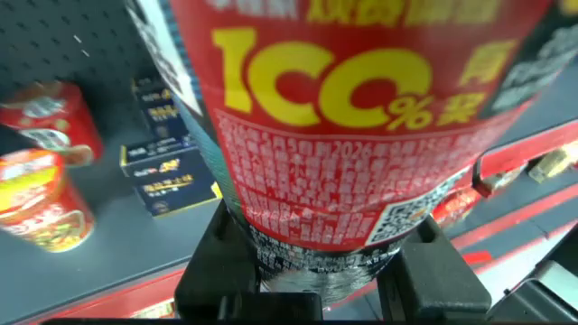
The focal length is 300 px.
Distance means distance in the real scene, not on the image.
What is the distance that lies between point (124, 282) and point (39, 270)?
103 millimetres

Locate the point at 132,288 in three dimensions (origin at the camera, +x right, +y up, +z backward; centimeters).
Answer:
(-18.0, -13.7, -33.6)

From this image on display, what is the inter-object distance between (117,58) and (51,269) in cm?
29.6

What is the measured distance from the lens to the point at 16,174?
311mm

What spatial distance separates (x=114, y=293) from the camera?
33.2cm

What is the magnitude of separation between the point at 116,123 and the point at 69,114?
11.5 cm

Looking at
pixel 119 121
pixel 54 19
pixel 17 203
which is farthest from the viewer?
pixel 119 121

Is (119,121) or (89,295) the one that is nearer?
(89,295)

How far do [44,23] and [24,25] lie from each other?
0.81 inches

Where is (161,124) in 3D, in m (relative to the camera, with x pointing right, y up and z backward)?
(-0.210, 0.068, -0.482)

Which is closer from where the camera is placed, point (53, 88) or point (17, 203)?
point (17, 203)

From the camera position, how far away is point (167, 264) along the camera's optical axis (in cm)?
35.6

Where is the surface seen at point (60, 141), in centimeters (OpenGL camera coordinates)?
(-31.4, 3.4, -40.5)

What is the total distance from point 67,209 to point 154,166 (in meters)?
0.108

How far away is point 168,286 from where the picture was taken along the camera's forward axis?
351 millimetres

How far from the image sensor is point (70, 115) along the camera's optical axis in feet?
1.293

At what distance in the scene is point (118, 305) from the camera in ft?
1.097

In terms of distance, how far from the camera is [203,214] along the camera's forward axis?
1.325 ft

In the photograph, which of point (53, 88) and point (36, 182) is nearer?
point (36, 182)

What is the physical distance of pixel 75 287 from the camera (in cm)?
33.3

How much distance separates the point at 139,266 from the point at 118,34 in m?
0.319

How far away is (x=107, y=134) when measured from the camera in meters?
0.501

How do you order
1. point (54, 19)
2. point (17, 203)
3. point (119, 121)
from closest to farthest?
point (17, 203) → point (54, 19) → point (119, 121)
